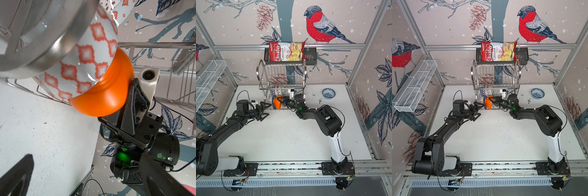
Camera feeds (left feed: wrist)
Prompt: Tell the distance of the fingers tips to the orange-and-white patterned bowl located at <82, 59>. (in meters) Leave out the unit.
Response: 0.079

